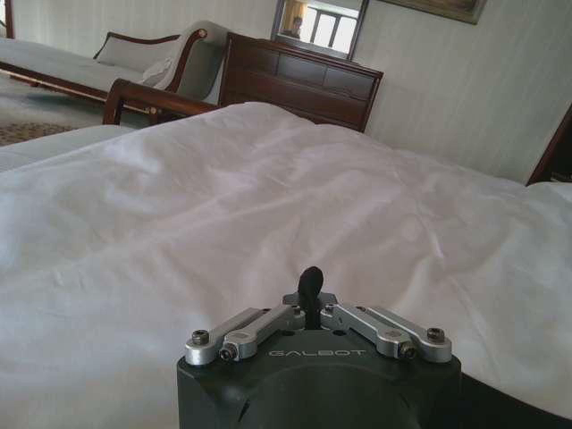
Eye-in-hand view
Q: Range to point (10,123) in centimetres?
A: about 226.7 cm
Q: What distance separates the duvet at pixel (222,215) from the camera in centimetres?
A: about 38.4 cm
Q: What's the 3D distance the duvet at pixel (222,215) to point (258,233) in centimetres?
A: about 4.6 cm
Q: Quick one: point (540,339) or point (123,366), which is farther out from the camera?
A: point (540,339)
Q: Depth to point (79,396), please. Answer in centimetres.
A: about 17.3 cm
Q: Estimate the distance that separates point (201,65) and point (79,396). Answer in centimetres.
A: about 275.4 cm
